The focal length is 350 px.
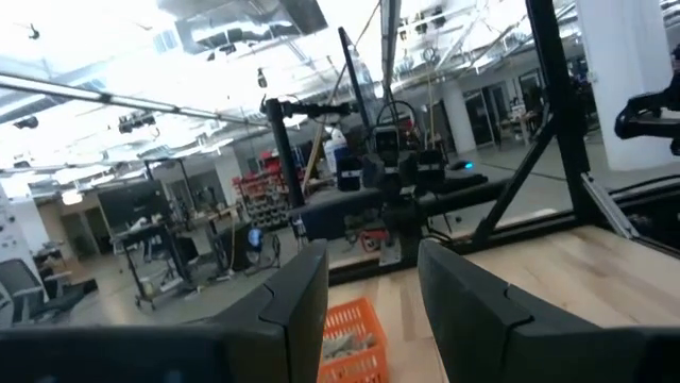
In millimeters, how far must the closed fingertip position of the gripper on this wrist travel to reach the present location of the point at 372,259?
719

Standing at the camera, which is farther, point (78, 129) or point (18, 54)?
point (78, 129)

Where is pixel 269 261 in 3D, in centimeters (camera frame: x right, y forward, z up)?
(-78.4, 365.5, -70.4)

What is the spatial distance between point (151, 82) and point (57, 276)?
245.4 cm

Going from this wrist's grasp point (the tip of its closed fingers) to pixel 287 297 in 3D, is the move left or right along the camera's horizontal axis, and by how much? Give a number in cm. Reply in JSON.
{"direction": "left", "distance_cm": 2.1}

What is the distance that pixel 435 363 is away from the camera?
42.5 cm

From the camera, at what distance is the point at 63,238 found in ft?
14.043

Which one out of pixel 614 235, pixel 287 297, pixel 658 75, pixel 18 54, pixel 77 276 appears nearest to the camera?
pixel 287 297

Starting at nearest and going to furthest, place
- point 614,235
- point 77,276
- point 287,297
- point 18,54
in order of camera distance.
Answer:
point 287,297 → point 614,235 → point 18,54 → point 77,276

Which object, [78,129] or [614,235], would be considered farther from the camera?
[78,129]

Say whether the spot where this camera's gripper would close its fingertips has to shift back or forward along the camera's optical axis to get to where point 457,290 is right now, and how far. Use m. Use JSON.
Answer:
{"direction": "back", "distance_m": 0.032}

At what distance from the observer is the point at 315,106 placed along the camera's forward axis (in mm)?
1175

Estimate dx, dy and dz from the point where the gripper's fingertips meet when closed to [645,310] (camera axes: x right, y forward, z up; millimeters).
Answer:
(351, 297, -119)

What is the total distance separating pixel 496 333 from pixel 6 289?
4705mm

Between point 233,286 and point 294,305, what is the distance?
3470mm

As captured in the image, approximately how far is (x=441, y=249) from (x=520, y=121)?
4.736 m

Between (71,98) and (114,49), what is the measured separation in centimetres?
83.7

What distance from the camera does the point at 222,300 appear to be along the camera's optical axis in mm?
2986

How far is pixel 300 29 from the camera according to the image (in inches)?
146.67

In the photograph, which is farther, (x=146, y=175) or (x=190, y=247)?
(x=146, y=175)

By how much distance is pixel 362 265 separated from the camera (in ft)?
2.571

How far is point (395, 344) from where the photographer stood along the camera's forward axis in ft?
1.607

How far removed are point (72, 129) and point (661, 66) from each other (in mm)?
6151

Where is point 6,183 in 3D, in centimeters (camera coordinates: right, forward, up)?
(-392.0, 397.1, 13.1)

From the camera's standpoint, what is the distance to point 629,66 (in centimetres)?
288.8

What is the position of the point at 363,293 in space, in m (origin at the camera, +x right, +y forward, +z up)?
(0.041, 0.684, -0.195)

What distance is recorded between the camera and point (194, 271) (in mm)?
3758
